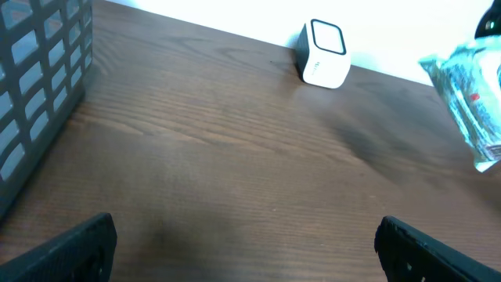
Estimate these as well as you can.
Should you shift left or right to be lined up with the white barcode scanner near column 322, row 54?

right

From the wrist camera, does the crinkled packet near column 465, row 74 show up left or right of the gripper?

right

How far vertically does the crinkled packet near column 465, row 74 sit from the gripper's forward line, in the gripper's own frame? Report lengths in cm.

up by 2.9

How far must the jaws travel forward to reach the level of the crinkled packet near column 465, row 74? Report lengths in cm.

15.0

